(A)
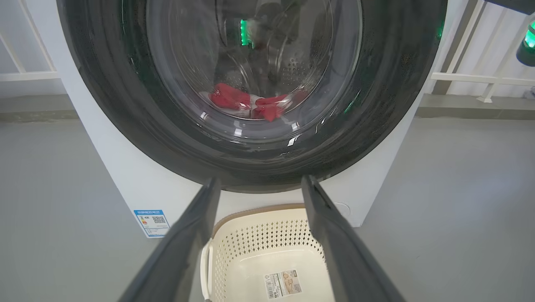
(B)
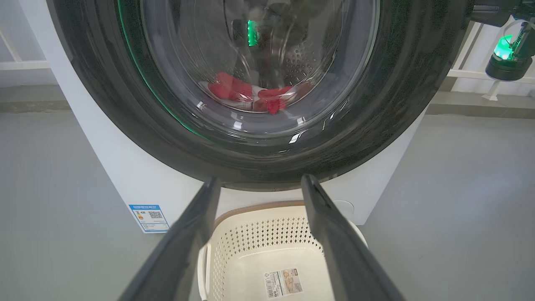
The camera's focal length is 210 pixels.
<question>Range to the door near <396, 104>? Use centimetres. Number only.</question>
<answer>27.3</answer>
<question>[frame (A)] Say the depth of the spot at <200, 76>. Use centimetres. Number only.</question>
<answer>35.2</answer>
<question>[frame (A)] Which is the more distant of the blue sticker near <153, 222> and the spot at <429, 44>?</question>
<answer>blue sticker near <153, 222></answer>
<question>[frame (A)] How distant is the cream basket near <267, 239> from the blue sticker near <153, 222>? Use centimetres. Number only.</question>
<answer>26.5</answer>
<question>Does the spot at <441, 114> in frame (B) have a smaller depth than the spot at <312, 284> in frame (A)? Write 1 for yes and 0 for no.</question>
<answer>0</answer>
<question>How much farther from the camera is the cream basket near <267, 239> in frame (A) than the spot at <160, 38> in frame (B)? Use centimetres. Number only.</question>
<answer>21.8</answer>
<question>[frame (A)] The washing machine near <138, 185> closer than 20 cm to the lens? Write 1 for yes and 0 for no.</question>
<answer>0</answer>
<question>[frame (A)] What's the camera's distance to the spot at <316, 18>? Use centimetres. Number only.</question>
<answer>29.2</answer>
